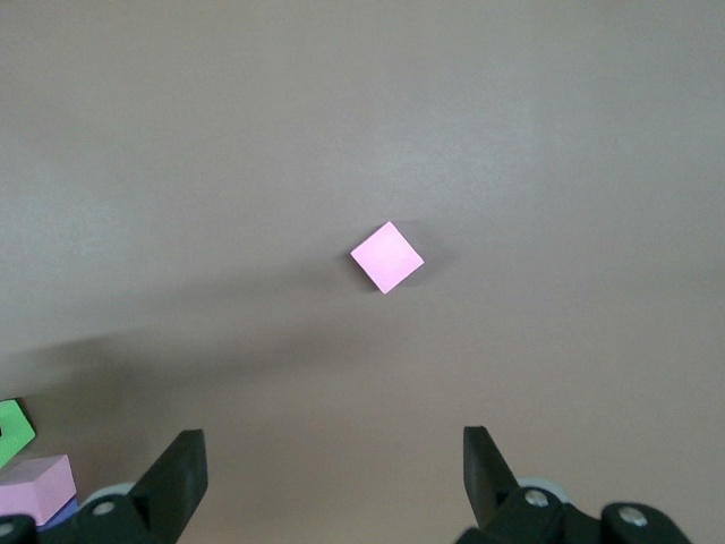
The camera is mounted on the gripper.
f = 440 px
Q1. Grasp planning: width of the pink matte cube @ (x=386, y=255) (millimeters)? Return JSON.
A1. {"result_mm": 58}

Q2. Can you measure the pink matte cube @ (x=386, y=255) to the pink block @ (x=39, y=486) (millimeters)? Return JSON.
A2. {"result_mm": 514}

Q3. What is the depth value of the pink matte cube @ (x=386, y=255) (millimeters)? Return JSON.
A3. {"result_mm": 504}

